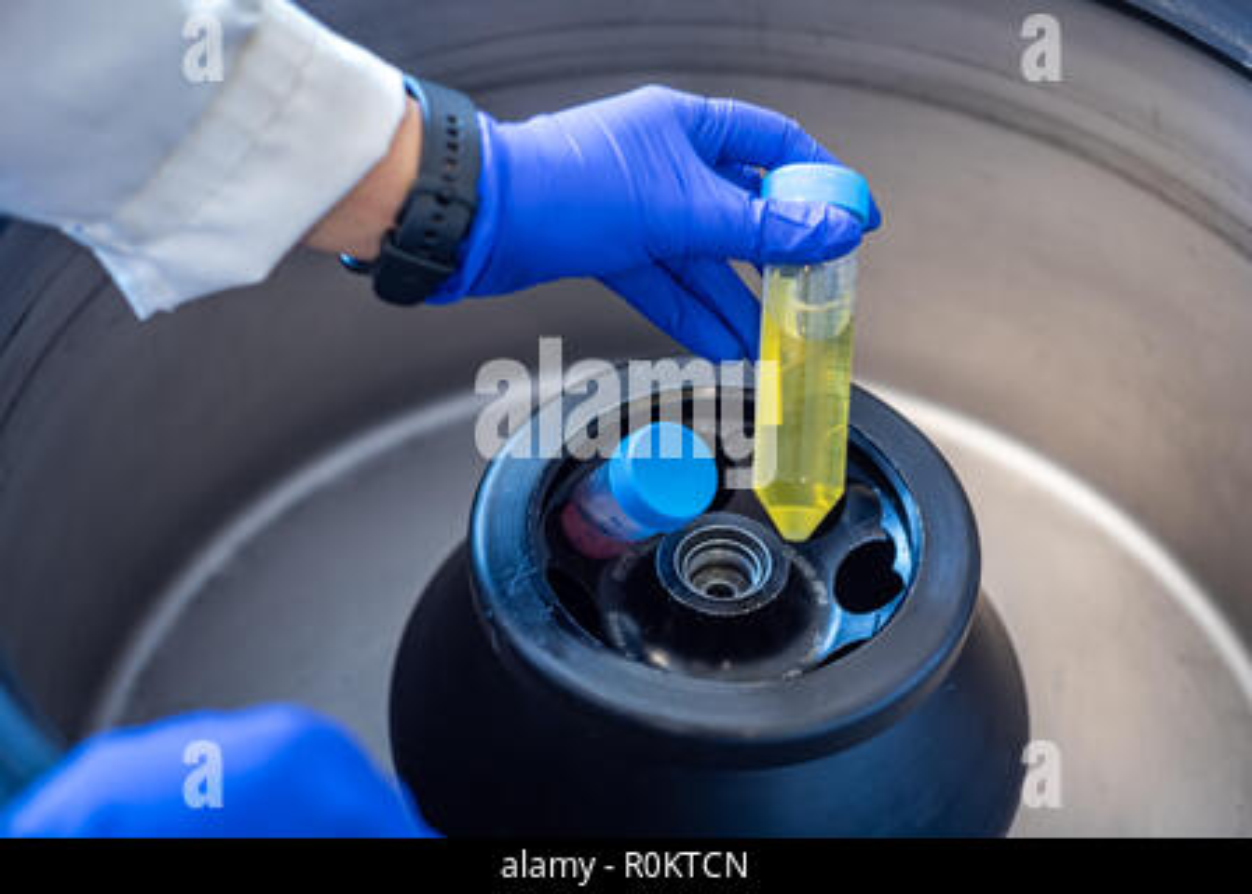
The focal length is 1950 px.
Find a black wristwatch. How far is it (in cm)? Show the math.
Location: (431, 199)
Edges: (401, 303), (462, 93)
Apparent size = √((462 - 401)² + (303 - 93)²) = 219 px
Real size ≈ 6.7 cm
Depth = focal length · real size / apparent size = 1950 · 6.7 / 219 = 59.7 cm
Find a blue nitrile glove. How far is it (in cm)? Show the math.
Location: (646, 210)
Edges: (479, 205), (876, 222)
Apparent size = √((876 - 479)² + (222 - 205)²) = 397 px
Real size ≈ 12.8 cm
Depth = focal length · real size / apparent size = 1950 · 12.8 / 397 = 62.9 cm
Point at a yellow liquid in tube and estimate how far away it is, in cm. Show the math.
Location: (803, 395)
Edges: (795, 540), (814, 266)
Apparent size = √((814 - 795)² + (540 - 266)²) = 275 px
Real size ≈ 9.1 cm
Depth = focal length · real size / apparent size = 1950 · 9.1 / 275 = 64.5 cm
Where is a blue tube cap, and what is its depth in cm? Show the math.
Location: (823, 188)
Edges: (767, 177), (873, 202)
Apparent size = √((873 - 767)² + (202 - 177)²) = 109 px
Real size ≈ 3.3 cm
Depth = focal length · real size / apparent size = 1950 · 3.3 / 109 = 59.0 cm
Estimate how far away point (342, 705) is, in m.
0.778
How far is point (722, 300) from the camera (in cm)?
67.8
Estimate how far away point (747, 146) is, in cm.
65.4
